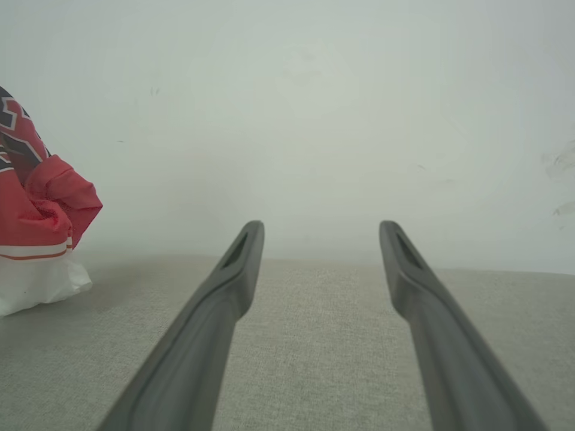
Q1. Out of the wall at (x=327, y=108) and the white sleeve at (x=33, y=288), which one is the farther away?
A1. Of the wall at (x=327, y=108) and the white sleeve at (x=33, y=288), the more distant from the viewpoint is the wall.

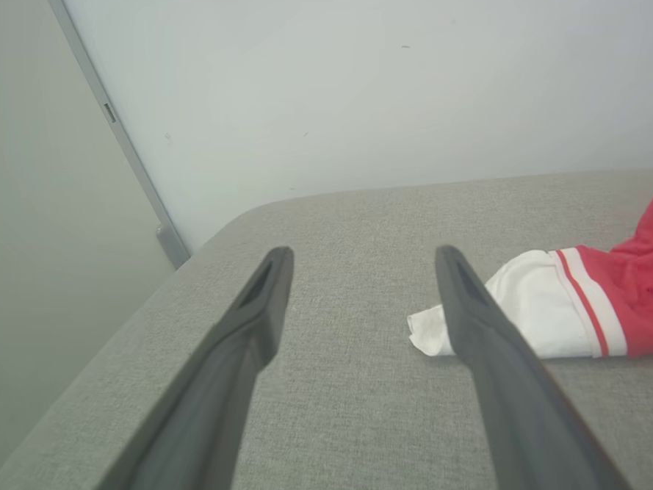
Q2. Out of the sleeve at (x=533, y=309) and the surface at (x=121, y=364), which one is the farther away?
A2. Of the sleeve at (x=533, y=309) and the surface at (x=121, y=364), the more distant from the viewpoint is the surface at (x=121, y=364).

